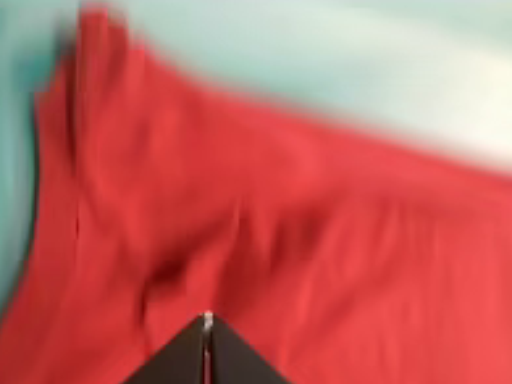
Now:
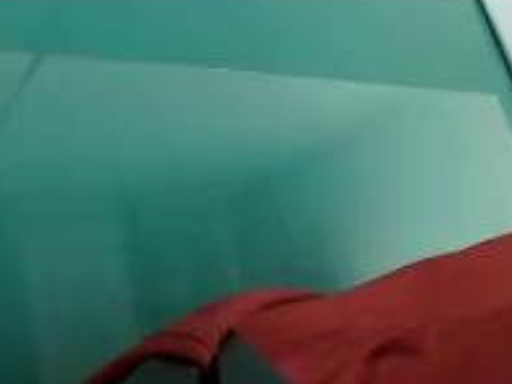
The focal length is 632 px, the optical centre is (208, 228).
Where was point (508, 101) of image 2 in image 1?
out of view
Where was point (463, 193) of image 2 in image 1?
out of view
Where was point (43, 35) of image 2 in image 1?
out of view
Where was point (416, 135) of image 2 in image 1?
out of view
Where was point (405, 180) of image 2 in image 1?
out of view
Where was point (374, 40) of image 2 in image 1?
out of view
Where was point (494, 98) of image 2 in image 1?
out of view
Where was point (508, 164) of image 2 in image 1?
out of view
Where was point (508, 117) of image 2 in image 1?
out of view
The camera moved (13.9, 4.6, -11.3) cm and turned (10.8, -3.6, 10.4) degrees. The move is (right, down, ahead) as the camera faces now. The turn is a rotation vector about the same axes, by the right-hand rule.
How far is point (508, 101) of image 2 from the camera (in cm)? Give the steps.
In image 1: out of view, so can't triangulate
Depth: about 103.8 cm
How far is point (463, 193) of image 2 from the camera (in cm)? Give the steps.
In image 1: out of view, so can't triangulate
Depth: about 85.0 cm
